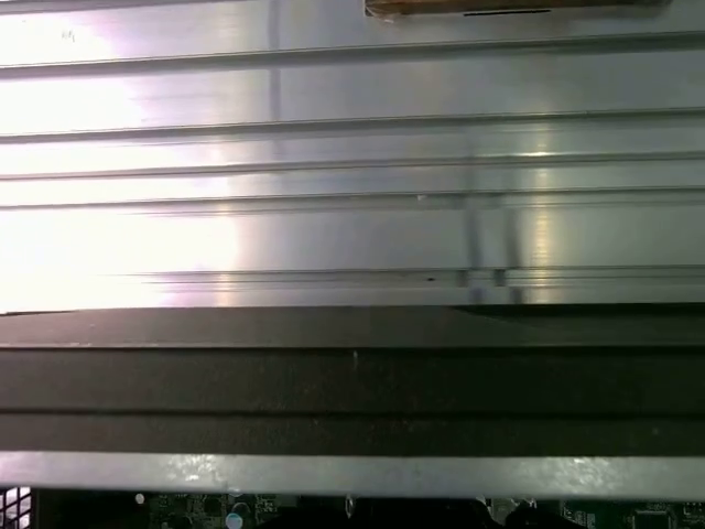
How far does the surface at [246, 149] lie from the point of view of this shot in cm? Format: JSON
=> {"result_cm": 21}
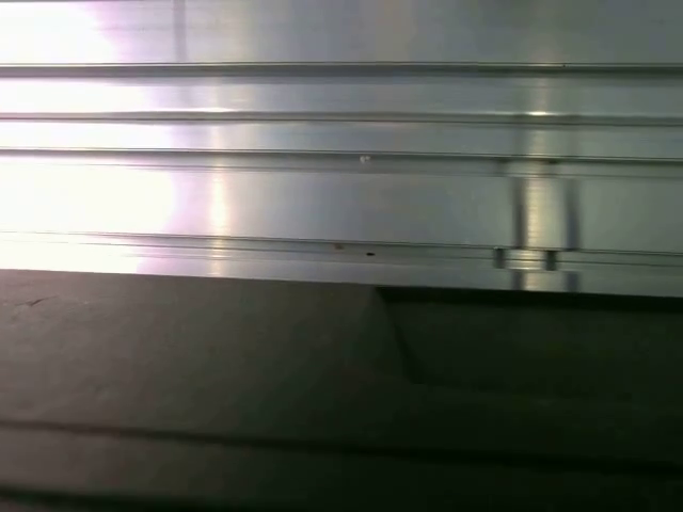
How far does the surface at [159, 32] lie from the point of view of this shot in cm? Format: JSON
=> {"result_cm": 17}
